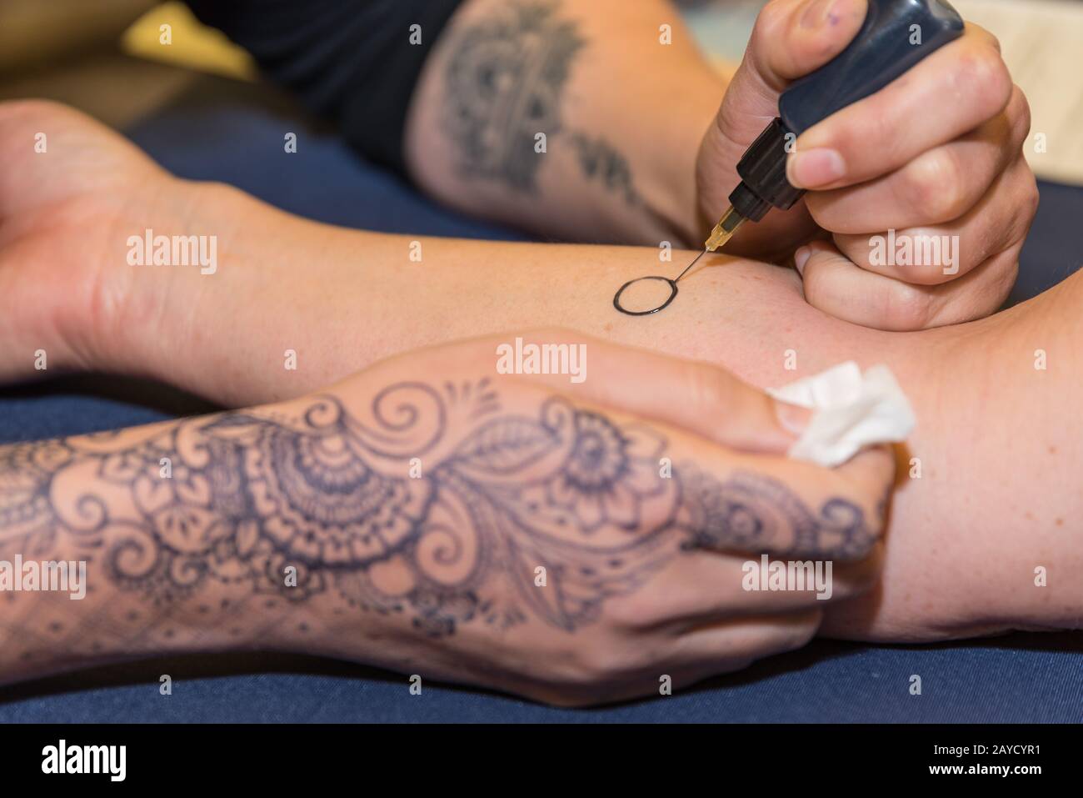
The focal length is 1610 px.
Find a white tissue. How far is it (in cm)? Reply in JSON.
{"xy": [848, 412], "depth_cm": 42.9}
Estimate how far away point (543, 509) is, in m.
0.439
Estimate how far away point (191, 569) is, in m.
0.458
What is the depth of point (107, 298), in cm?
58.5
